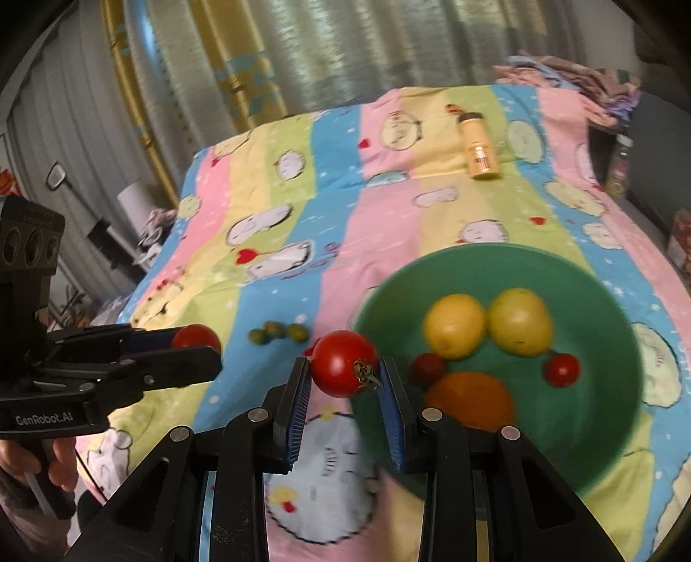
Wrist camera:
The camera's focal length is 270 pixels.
Reading this image like a line of Arabic text, which would you reach first, the lemon at 454,327 or the red tomato at 344,365?
=> The lemon.
Which way must the camera pan, left or right, for the lemon at 454,327 to arrive at the middle of the frame?
=> Right.
A laser rangefinder at the camera fires one pulse that strikes both the red tomato at 344,365 and the lemon at 454,327. Does the reflection off the red tomato at 344,365 come back later?
=> No.
If the two objects were slid sideways until they lined up along the camera's line of sight, which would block the other from view, the red tomato at 344,365 or the lemon at 454,327?
=> The red tomato.
